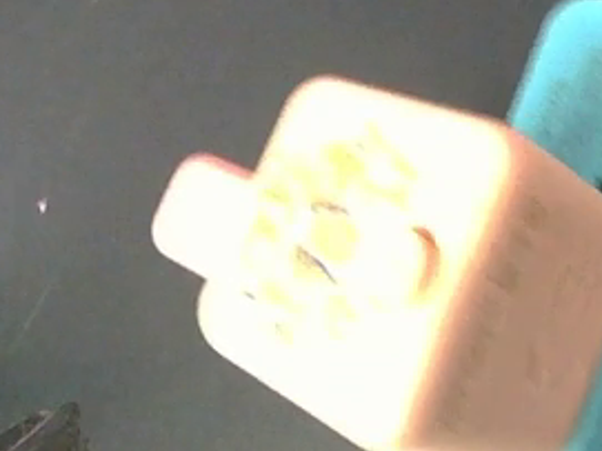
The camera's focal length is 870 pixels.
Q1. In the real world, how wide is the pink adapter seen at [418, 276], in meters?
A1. approximately 0.075 m

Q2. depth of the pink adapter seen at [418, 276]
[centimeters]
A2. approximately 13.5 cm

